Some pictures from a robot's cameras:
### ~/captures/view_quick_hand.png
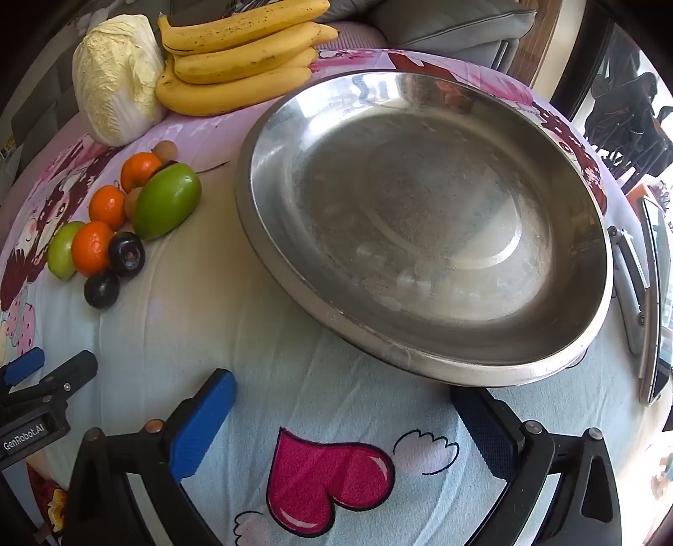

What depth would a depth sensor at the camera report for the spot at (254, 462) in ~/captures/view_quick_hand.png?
~9cm.

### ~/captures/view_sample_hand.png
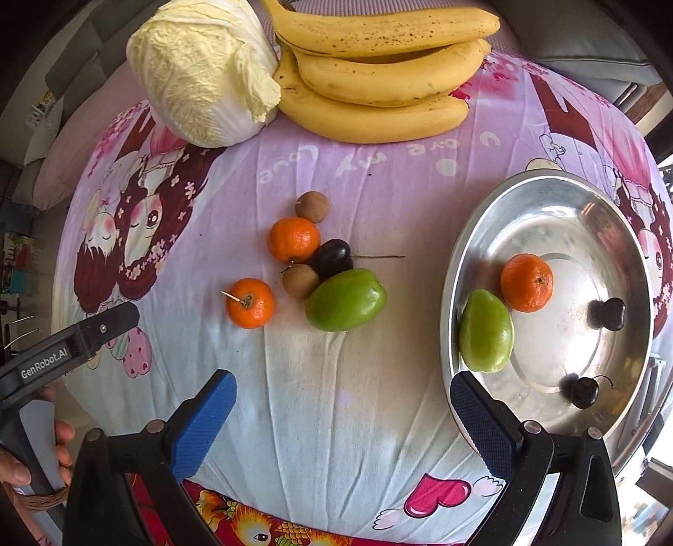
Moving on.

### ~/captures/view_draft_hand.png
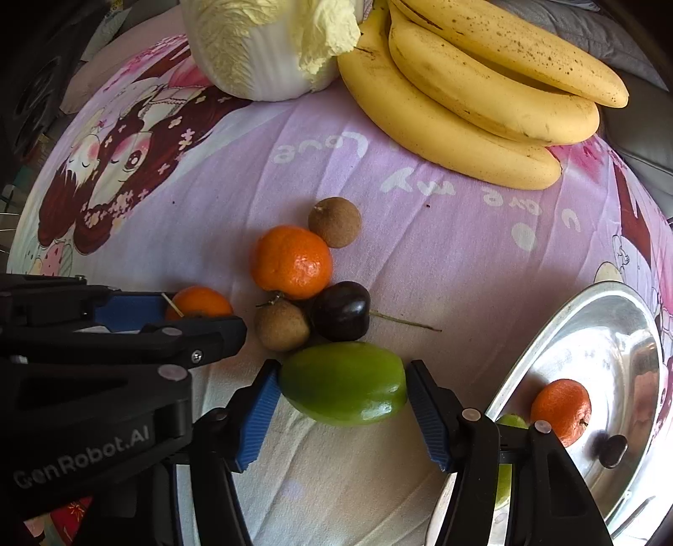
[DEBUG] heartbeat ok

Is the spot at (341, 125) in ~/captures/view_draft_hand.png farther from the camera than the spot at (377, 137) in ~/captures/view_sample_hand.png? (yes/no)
No.

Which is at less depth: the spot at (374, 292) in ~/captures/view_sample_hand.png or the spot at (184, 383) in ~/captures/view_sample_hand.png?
The spot at (374, 292) in ~/captures/view_sample_hand.png.

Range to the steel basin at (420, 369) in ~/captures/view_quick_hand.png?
~8cm.

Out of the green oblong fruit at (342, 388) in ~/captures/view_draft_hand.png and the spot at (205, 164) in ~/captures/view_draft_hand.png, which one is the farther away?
The spot at (205, 164) in ~/captures/view_draft_hand.png.

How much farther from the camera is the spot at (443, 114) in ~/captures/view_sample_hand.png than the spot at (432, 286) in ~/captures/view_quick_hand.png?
4cm.

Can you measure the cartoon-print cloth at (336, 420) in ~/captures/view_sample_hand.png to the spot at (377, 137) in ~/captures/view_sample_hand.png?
~22cm.

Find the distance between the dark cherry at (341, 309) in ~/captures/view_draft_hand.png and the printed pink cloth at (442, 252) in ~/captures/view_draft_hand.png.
~6cm.

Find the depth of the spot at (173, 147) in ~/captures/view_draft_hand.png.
~14cm.

